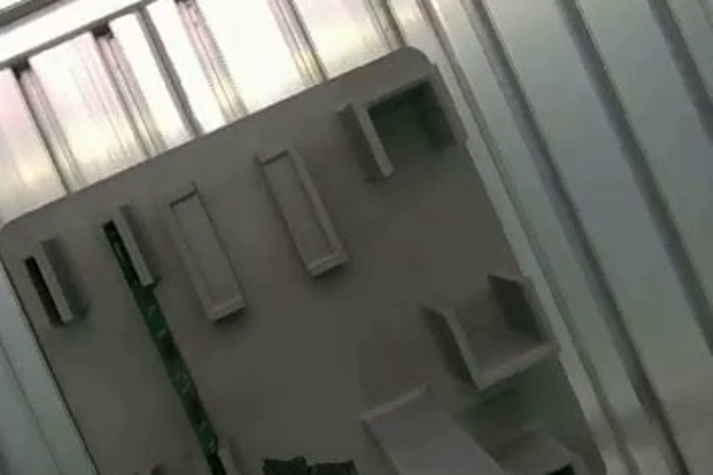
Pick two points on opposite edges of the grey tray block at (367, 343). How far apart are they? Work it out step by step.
Real size ≈ 19.8 cm
Opposite edges: (96, 462), (520, 277)
Size in the image = sqrt((520 - 96)^2 + (462 - 277)^2) = 463 px
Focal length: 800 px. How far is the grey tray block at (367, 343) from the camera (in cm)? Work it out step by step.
Distance = focal length * real size / size in the image = 800 * 19.8 / 463 = 34.2 cm
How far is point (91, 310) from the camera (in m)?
0.349
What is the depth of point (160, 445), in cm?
34.9
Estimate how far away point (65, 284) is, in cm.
33.6
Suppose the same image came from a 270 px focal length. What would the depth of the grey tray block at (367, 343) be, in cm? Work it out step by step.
Distance = focal length * real size / size in the image = 270 * 19.8 / 463 = 11.5 cm
